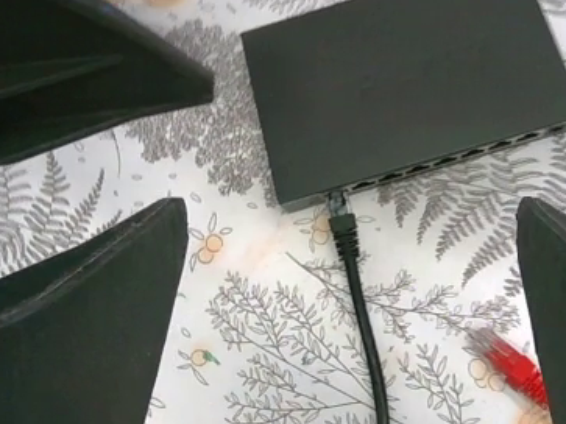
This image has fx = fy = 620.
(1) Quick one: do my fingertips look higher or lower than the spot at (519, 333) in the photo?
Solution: In the photo, the fingertips appear higher than the spot at (519, 333).
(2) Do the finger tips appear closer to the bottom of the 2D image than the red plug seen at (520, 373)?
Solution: No.
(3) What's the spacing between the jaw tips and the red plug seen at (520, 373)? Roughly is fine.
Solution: It's 18 cm.
